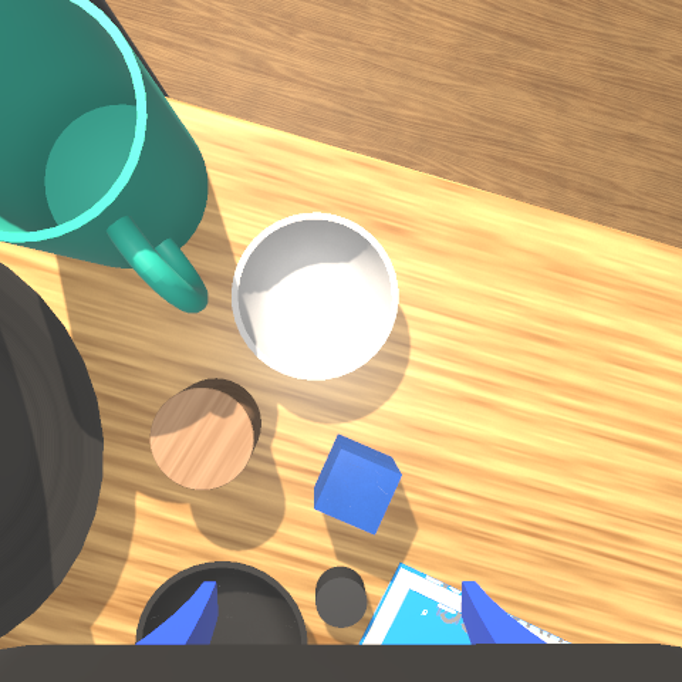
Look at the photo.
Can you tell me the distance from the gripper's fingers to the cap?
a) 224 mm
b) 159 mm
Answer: b
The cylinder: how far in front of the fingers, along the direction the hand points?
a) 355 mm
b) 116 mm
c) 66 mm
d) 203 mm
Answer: b
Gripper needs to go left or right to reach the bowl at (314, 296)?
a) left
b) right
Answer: a
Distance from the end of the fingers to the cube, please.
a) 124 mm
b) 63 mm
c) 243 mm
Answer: a
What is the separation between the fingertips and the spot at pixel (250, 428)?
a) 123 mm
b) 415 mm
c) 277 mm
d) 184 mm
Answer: a
